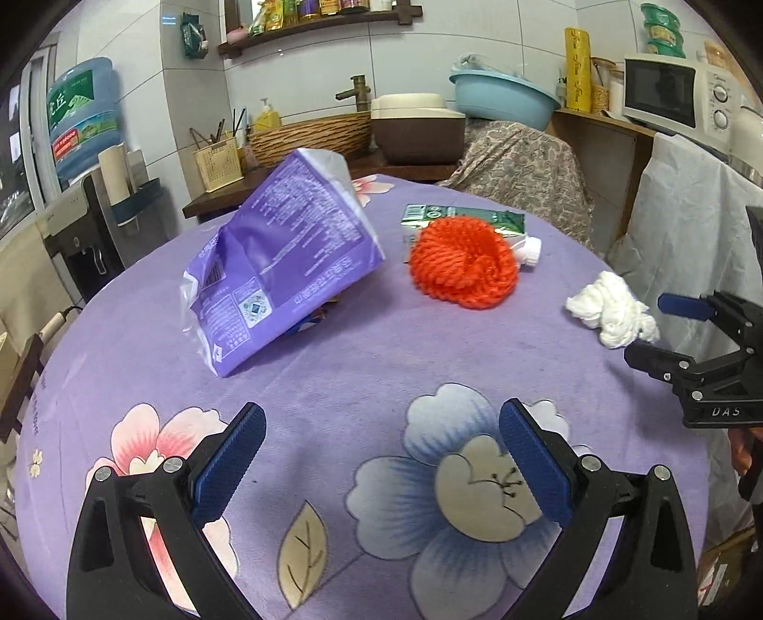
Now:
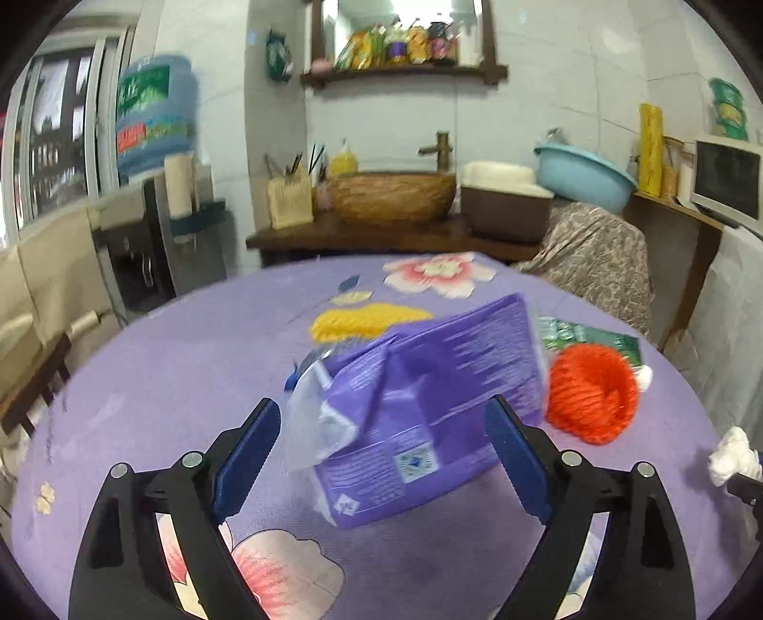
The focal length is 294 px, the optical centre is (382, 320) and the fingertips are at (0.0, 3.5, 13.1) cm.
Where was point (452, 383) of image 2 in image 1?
[271, 240]
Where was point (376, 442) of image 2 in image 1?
[224, 296]
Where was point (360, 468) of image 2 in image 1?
[217, 318]
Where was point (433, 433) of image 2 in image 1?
[263, 282]
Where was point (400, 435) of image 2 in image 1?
[241, 288]
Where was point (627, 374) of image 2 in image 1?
[495, 237]
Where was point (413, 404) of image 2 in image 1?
[246, 262]
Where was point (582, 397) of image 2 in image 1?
[443, 260]
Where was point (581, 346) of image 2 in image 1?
[445, 219]
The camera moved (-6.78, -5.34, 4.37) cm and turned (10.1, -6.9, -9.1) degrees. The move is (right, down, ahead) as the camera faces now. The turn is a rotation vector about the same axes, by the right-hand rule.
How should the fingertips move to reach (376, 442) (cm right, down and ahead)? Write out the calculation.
Same point in image 1: (224, 296)
Lens distortion: too large to triangulate
Depth ≈ 14.6 cm
Right of the camera ≈ -0.3 cm
Down from the camera ≈ 6.4 cm
From the fingertips = (right, down, depth) - fingertips = (-0.3, 6.4, 14.6) - (0.0, 3.5, 13.1) = (-0.3, 2.9, 1.5) cm
Between the fingers? no
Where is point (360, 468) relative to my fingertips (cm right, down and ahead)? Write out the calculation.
Same point in image 1: (217, 318)
Lens distortion: too large to triangulate
Depth ≈ 14.5 cm
Right of the camera ≈ -1.2 cm
Down from the camera ≈ 8.0 cm
From the fingertips = (right, down, depth) - fingertips = (-1.2, 8.0, 14.5) - (0.0, 3.5, 13.1) = (-1.2, 4.5, 1.4) cm
Between the fingers? no
